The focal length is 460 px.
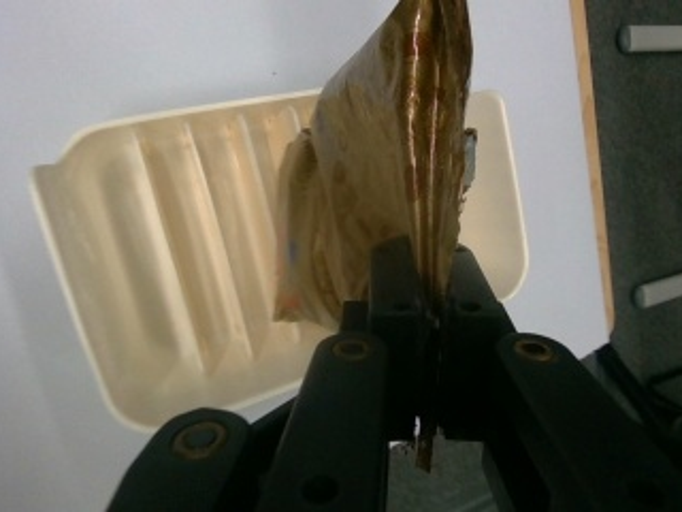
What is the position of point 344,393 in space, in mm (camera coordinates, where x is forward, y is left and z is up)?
(62, -1, -19)

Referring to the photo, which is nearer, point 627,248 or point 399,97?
point 399,97

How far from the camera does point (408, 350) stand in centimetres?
7.7

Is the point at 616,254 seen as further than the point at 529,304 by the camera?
Yes

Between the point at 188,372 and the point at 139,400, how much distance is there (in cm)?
4.9

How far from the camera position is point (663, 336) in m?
1.425

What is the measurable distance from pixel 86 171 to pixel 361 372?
249mm

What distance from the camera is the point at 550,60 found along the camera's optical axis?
383 mm

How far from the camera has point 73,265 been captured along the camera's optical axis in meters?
0.205

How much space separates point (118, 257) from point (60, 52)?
4.58 inches

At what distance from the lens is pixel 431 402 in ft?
0.268

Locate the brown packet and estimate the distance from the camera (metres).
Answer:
[388, 182], 0.094 metres

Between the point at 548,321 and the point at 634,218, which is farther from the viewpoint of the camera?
the point at 634,218

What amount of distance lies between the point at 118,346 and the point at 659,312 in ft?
5.361

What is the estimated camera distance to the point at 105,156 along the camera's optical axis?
0.867 feet

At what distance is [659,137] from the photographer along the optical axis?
4.372 ft

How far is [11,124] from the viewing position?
25.9cm

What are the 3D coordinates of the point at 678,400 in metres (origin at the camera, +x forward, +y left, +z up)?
(1.477, -1.136, -0.485)
